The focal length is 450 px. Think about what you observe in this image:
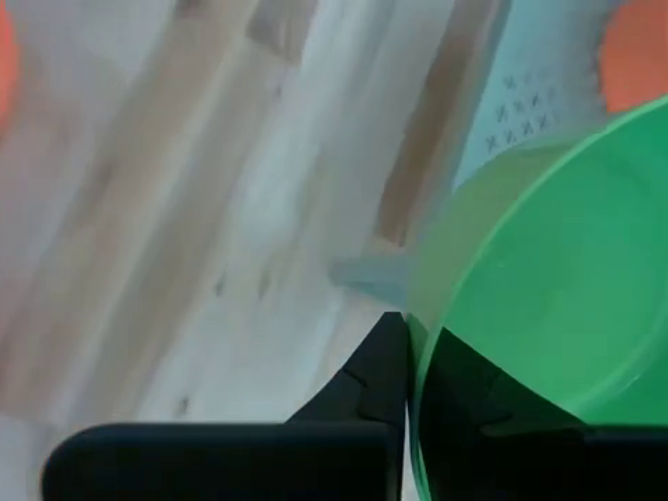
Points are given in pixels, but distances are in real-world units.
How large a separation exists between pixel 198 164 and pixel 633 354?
0.251 m

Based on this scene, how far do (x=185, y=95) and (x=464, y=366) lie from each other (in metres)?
0.268

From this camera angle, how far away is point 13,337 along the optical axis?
0.252m

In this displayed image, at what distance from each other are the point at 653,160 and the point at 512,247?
0.142 feet

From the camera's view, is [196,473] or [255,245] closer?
[196,473]

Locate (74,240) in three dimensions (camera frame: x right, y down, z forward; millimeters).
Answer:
(-146, -6, 264)

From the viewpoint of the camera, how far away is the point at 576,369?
5.48 inches

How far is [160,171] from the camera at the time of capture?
11.07 inches

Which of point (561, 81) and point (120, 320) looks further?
point (120, 320)

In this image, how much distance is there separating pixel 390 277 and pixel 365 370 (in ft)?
0.851

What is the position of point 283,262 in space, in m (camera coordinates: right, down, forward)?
(-0.033, 0.008, 0.305)

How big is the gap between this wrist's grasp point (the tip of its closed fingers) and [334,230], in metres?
0.213

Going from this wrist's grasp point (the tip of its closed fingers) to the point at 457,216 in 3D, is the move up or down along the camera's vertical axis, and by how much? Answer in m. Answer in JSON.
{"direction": "up", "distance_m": 0.028}

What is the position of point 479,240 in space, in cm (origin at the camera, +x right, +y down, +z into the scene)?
(2.7, -0.2, 8.1)

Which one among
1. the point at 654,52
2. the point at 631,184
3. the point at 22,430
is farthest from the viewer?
the point at 22,430

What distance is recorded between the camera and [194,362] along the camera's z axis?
0.283m

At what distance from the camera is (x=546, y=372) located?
13.7 cm

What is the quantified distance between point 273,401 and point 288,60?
229mm

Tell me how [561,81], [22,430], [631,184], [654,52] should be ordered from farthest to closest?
[22,430] > [561,81] > [654,52] > [631,184]

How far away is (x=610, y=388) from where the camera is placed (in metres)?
0.141

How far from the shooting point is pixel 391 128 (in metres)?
0.337

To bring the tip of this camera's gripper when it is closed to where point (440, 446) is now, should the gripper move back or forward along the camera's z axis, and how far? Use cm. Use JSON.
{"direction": "back", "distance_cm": 3.3}

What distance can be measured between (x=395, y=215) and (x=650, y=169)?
22.2cm

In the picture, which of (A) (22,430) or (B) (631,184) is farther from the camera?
(A) (22,430)

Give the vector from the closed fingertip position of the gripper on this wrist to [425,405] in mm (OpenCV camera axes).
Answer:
(-1, 9, -27)

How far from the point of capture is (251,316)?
296 millimetres

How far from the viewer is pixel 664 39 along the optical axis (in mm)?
185
